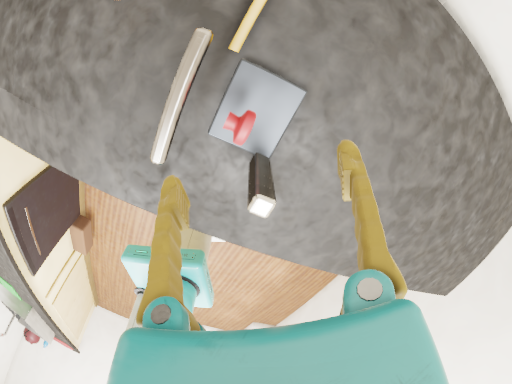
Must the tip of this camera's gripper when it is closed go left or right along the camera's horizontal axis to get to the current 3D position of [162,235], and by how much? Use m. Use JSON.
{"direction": "left", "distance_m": 0.055}

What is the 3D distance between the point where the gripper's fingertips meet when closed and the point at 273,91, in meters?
0.183

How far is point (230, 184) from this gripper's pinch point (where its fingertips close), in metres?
0.227

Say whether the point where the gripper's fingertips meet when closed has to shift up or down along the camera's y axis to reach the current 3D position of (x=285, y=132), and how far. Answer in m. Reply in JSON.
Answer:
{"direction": "up", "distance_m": 0.081}

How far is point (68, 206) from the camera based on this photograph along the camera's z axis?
124.3cm

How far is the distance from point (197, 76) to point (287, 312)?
2675 mm

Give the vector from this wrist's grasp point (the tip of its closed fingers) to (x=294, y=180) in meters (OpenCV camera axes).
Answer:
(0.066, -0.006, 0.218)

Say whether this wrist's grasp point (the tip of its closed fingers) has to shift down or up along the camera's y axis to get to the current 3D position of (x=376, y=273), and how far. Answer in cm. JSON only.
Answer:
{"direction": "down", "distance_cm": 4.3}

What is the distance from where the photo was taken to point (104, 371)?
1.838m

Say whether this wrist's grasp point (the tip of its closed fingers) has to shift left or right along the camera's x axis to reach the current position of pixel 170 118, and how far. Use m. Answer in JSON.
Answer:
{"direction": "left", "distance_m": 0.102}

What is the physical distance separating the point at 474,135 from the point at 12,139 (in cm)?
113.6

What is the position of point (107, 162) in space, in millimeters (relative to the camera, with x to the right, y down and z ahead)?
(-290, -58, 367)

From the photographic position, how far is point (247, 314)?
7.847 ft

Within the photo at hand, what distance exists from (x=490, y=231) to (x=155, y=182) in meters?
1.127

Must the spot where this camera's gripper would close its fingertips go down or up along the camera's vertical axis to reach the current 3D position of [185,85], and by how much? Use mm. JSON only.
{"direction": "up", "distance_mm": 103}

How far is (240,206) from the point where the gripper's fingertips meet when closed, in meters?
0.253

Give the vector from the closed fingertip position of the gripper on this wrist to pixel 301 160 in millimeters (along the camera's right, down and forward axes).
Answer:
(75, -39, 198)

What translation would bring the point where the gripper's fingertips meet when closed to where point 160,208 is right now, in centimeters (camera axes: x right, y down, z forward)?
(-6.8, 2.6, -3.3)

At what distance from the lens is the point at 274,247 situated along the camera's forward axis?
485 millimetres

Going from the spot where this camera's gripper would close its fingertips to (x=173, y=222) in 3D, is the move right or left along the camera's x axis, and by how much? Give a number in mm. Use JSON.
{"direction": "left", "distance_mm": 56}
